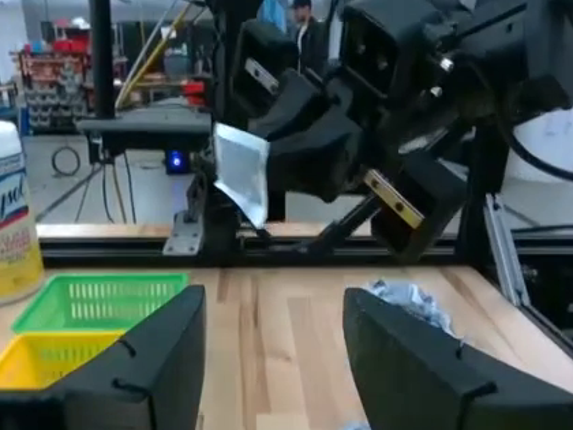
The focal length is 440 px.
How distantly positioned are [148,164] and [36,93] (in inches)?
69.76

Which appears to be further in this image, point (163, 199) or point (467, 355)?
point (163, 199)

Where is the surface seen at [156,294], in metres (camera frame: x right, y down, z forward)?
(-0.148, 0.089, 0.484)

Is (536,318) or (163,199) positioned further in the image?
(163,199)

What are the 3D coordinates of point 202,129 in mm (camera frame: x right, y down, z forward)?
(-184, -187, 954)

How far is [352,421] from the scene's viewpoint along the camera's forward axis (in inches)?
14.48

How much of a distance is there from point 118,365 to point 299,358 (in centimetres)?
40.1

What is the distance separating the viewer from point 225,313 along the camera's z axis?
51.7 cm

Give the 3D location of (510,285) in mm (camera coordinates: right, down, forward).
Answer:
(278, 89, 579)

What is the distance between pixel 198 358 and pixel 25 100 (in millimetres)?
5543

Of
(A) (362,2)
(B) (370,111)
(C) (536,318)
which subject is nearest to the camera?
(A) (362,2)

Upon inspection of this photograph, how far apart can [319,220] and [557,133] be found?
3705 millimetres

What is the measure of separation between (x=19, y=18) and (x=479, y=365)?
18.513 feet

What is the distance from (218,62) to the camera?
1.759 ft

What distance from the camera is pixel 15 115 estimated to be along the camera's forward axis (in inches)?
179.07

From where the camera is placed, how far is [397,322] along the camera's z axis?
0.09 m

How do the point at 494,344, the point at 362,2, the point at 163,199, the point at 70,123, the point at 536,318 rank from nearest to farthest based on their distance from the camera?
the point at 362,2, the point at 494,344, the point at 536,318, the point at 163,199, the point at 70,123

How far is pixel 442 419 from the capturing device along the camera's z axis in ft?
0.22

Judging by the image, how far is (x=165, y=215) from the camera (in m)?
3.18

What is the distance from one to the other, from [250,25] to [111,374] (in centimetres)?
28.8

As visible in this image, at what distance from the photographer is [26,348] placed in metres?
0.36

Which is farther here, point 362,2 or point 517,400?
point 362,2

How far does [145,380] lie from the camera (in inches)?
2.34
